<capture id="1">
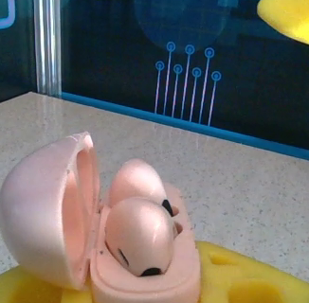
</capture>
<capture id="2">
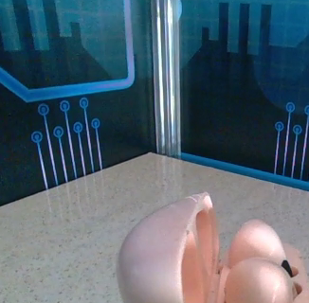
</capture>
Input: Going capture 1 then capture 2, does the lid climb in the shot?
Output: no
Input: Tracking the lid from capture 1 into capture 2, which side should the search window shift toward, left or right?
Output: right
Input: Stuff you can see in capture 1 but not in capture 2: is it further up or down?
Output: down
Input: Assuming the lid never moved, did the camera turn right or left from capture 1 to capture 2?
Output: left
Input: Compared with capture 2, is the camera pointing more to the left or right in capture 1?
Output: right
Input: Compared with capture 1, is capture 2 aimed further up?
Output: yes
